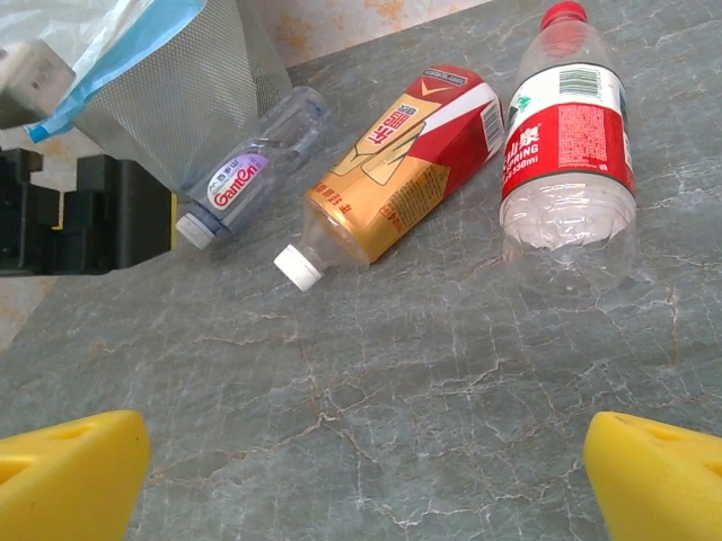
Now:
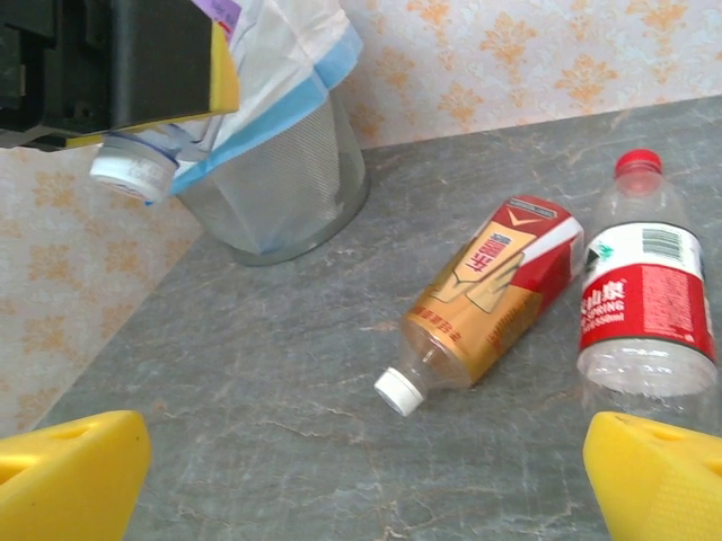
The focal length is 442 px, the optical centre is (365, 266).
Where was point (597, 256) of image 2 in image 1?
[516, 110]
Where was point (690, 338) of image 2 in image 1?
[604, 167]
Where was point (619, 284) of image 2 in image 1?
[535, 129]
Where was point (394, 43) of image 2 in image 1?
out of view
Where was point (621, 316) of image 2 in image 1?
[535, 158]
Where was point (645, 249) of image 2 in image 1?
[562, 90]
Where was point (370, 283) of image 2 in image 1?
[302, 191]
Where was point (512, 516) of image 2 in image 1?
[442, 381]
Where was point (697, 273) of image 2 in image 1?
[615, 107]
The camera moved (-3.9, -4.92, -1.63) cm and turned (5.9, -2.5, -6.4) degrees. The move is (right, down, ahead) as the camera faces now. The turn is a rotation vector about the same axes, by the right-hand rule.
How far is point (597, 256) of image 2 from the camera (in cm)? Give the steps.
Match in image 1: (516, 110)
Lens distortion: small
Corrected for the turn = (516, 110) rotated by (-5.9, 2.5, 6.4) degrees = (547, 176)
Disparity in y = 176 - 256 = -80 px
Pixels from centre = 176 - 266 = -90 px
Depth = (focal length × move down - pixels from centre × move ahead) / disparity = (442 × (-4.92) - (-90) × (-1.63)) / (-80) = (-2174.64 - 146.7) / (-80) = -2321.34 / (-80) = 29.0 cm
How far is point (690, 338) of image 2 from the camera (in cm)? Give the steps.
Match in image 1: (604, 167)
Lens distortion: small
Corrected for the turn = (604, 167) rotated by (-5.9, 2.5, 6.4) degrees = (633, 240)
Disparity in y = 240 - 338 = -98 px
Pixels from centre = 240 - 266 = -26 px
Depth = (focal length × move down - pixels from centre × move ahead) / disparity = (442 × (-4.92) - (-26) × (-1.63)) / (-98) = (-2174.64 - 42.38) / (-98) = -2217.02 / (-98) = 22.6 cm
